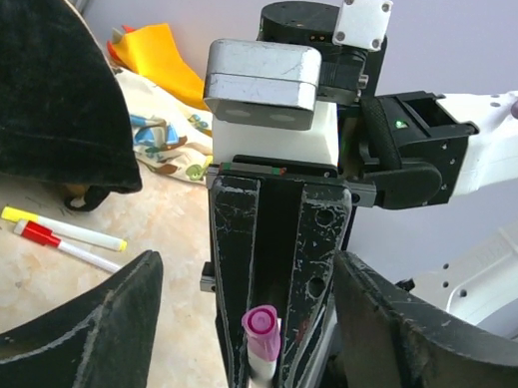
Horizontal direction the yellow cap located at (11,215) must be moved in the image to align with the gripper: right.
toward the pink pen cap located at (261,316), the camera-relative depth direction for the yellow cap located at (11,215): closer
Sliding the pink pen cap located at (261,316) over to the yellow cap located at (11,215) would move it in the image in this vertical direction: up.
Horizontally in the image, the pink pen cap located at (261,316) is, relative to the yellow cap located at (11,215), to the right.
